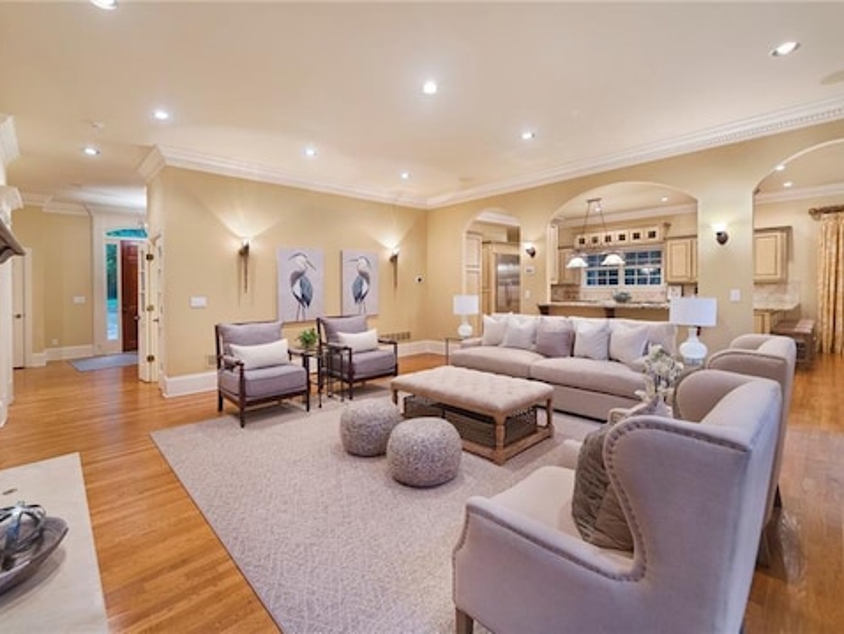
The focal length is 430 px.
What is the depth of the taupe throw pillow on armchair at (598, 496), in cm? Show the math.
Endpoints: (601, 426), (625, 552)
Physical span ≈ 37.9 cm
Apparent span = √((625 - 601)² + (552 - 426)²) = 128 px
Distance from the camera = focal length × physical span / apparent span = 430 × 37.9 / 128 = 127.3 cm
